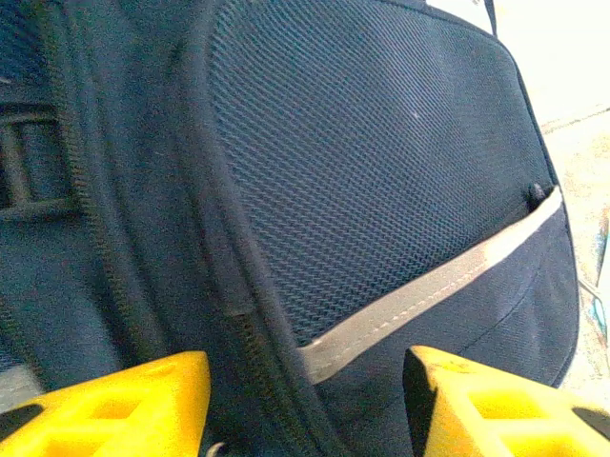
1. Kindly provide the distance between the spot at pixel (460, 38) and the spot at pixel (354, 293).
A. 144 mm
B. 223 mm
A. 144 mm
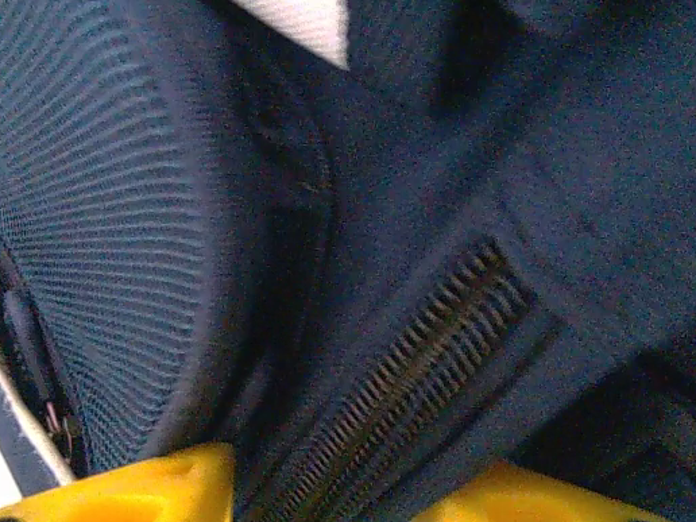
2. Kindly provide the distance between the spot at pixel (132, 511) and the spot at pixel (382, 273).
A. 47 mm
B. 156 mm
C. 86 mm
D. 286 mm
A. 47 mm
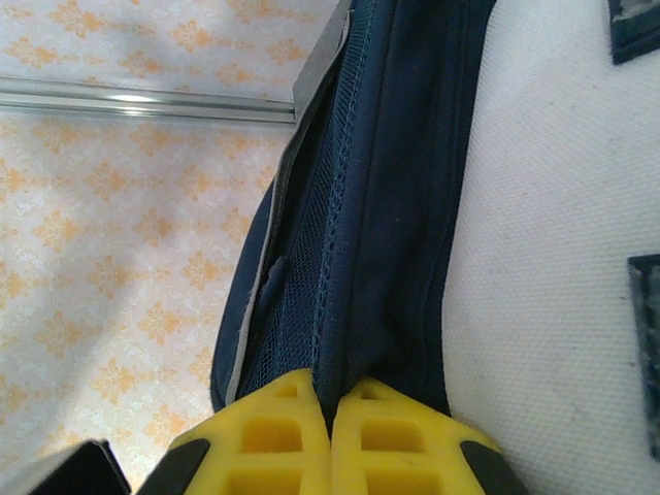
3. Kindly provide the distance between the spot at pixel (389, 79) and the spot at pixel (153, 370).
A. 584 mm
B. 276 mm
A. 584 mm
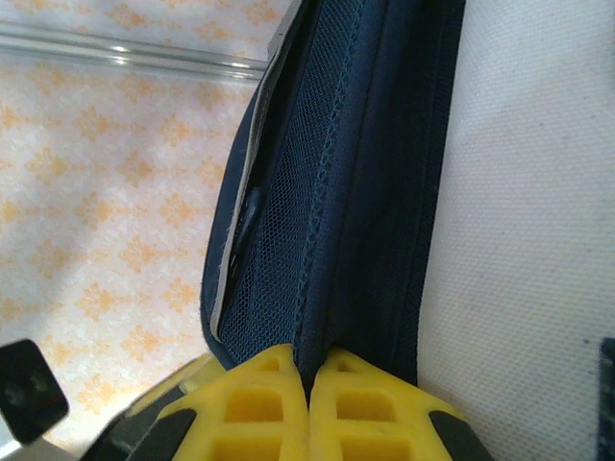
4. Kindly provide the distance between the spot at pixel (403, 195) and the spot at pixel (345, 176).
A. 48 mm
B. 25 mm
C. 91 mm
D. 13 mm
B. 25 mm
